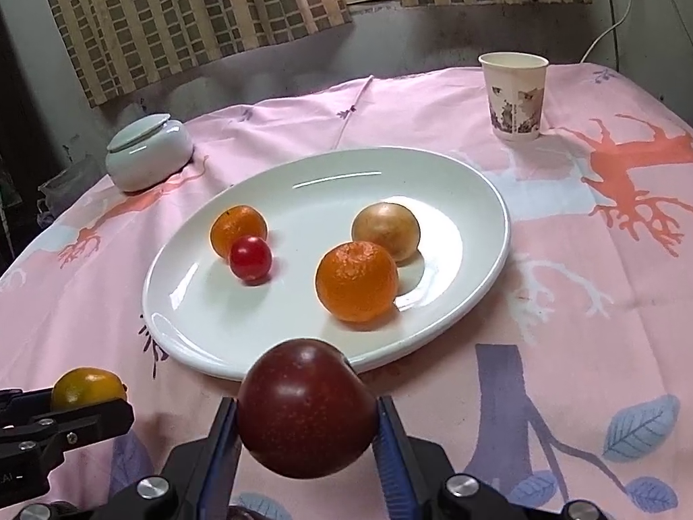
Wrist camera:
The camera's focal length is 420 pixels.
A gripper closing on the small red fruit at (249,257) needs an opening of about 31 millimetres.
Judging by eye, the white plate is 276 millimetres from the camera.
